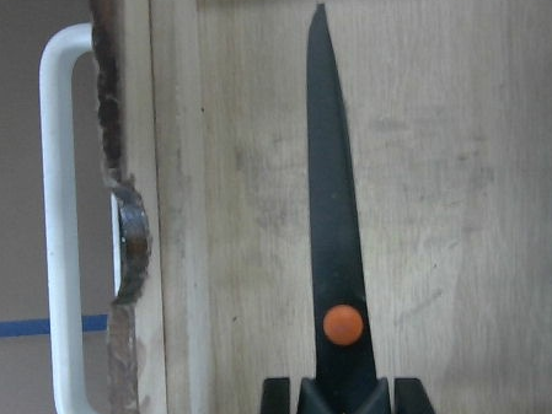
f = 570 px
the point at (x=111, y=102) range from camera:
19.2 centimeters
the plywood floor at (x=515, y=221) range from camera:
24.5 centimeters
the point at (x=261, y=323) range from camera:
25.9 centimeters
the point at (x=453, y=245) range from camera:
24.8 centimeters
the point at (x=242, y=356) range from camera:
26.1 centimeters
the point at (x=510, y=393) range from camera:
24.9 centimeters
